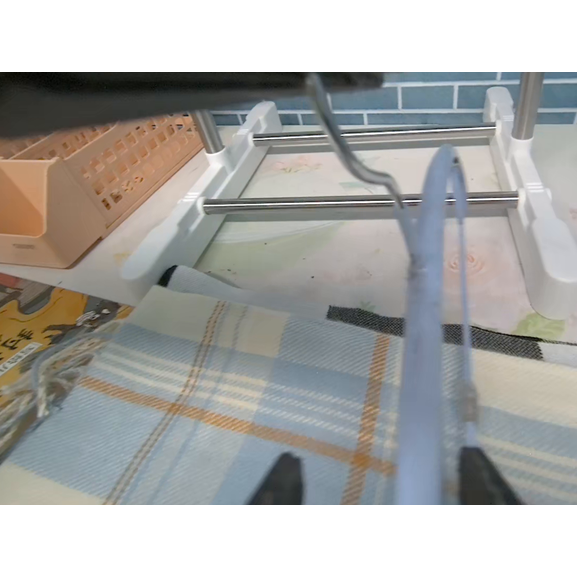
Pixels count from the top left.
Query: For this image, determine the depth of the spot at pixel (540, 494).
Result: Approximately 17.1 centimetres
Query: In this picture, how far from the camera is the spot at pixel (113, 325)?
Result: Approximately 33.9 centimetres
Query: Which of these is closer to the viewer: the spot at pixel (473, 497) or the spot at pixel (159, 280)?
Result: The spot at pixel (473, 497)
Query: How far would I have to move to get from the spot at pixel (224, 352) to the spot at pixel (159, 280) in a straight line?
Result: Approximately 11.5 centimetres
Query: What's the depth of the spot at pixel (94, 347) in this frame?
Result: Approximately 32.9 centimetres
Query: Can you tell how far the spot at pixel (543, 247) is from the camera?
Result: Approximately 25.7 centimetres
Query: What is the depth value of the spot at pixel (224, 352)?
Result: Approximately 29.5 centimetres
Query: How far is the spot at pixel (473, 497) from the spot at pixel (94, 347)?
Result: Approximately 31.8 centimetres
